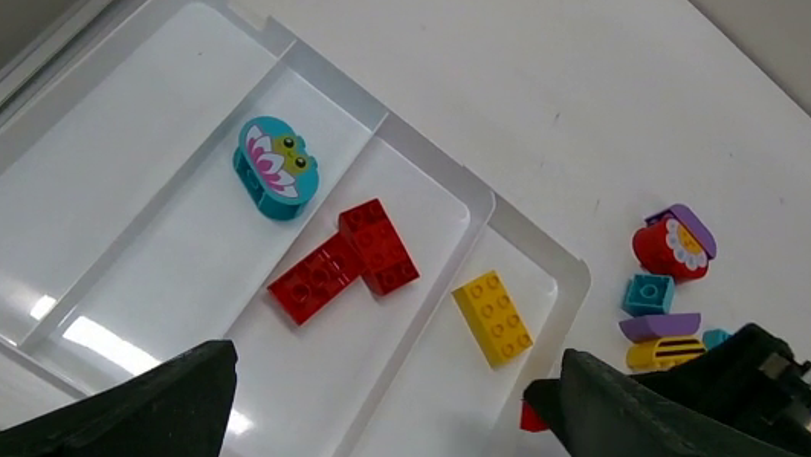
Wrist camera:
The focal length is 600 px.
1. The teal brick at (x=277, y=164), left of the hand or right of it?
Left.
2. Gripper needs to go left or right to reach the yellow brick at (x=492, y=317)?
Right.
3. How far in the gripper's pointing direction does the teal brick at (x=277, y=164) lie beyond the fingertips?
22.3 cm.
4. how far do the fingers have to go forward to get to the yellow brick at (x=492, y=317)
18.2 cm.
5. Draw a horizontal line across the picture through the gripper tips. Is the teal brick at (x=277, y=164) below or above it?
Above.
